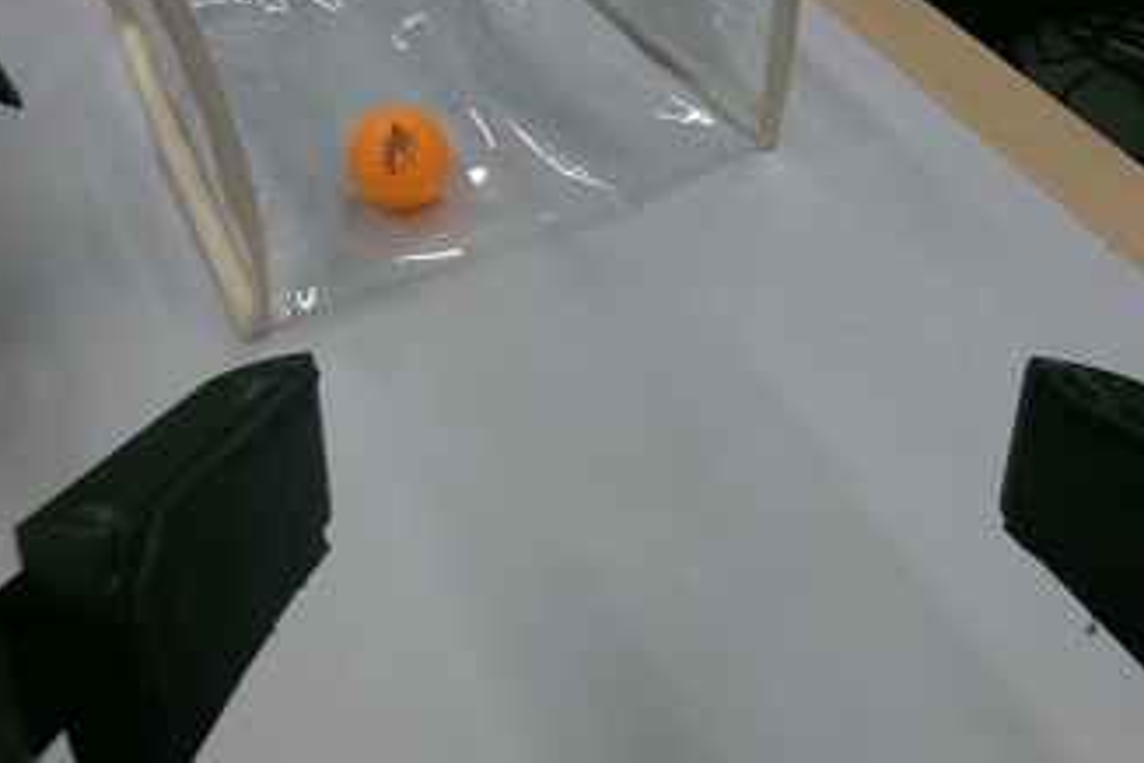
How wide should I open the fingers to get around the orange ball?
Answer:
39 mm wide.
